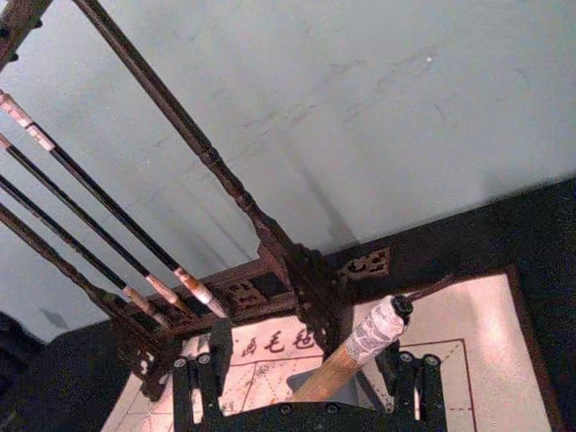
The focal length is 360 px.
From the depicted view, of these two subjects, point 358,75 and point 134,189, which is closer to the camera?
point 358,75

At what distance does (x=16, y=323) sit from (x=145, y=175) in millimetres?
714

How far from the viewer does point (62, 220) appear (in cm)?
54.1

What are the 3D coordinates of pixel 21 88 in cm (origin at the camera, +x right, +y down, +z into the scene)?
(-29.9, -14.5, 39.7)

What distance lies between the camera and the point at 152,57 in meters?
0.335

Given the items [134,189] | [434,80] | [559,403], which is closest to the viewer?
[559,403]

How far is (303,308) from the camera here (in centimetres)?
28.5

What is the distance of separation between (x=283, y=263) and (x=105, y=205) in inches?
5.83

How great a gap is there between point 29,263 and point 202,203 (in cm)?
43.8

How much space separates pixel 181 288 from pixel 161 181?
0.501 feet

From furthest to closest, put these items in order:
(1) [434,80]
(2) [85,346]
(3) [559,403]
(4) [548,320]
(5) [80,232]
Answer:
(2) [85,346] → (5) [80,232] → (1) [434,80] → (4) [548,320] → (3) [559,403]

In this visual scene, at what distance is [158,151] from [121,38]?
0.210 metres

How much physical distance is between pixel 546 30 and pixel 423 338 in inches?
9.63

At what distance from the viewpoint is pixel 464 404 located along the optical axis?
0.225 meters

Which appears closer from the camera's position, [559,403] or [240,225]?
[559,403]

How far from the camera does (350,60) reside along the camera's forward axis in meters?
0.297

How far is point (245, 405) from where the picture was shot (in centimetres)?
33.2

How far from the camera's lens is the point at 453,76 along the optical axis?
11.29 inches

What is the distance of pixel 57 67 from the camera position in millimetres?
368

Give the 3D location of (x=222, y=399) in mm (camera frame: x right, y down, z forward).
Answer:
(-64, 184, 355)

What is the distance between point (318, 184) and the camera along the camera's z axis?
0.386m

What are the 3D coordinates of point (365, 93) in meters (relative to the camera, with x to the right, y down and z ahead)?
(0.070, -0.109, 0.311)

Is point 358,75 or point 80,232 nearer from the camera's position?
point 358,75
